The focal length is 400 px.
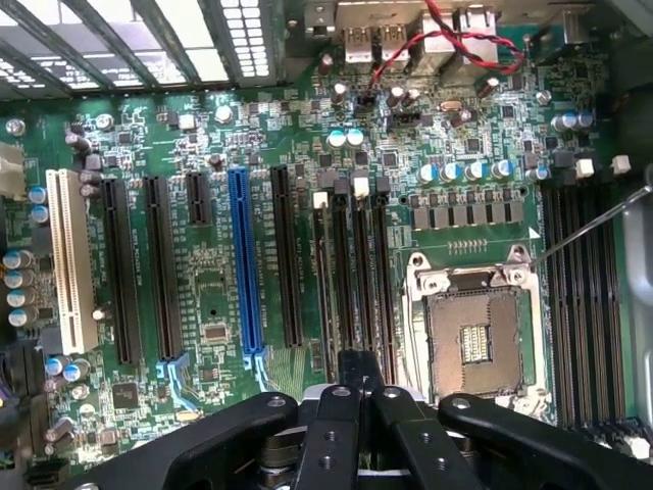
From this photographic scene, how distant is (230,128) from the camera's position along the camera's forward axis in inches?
8.00

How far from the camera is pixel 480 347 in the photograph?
0.214 meters

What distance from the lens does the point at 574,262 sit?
21.6cm

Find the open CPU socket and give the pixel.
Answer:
(475, 342)

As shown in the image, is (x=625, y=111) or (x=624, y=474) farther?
(x=625, y=111)

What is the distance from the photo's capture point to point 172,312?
0.197 meters

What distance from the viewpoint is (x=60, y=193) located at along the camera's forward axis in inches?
7.20

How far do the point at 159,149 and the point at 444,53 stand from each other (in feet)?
0.476

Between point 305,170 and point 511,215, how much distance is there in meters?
0.110

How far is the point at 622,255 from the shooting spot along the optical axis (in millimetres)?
222

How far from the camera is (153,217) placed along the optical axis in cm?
19.1

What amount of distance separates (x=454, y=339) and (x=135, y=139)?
19.3 cm

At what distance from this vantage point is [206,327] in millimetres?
204

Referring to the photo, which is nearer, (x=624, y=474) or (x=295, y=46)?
(x=624, y=474)

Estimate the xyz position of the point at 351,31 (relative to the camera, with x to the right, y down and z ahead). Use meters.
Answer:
(0.012, -0.104, 0.190)

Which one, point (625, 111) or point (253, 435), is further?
point (625, 111)

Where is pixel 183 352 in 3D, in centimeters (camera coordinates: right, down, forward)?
(-7.2, 5.2, 20.3)

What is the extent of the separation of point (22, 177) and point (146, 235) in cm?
6.4
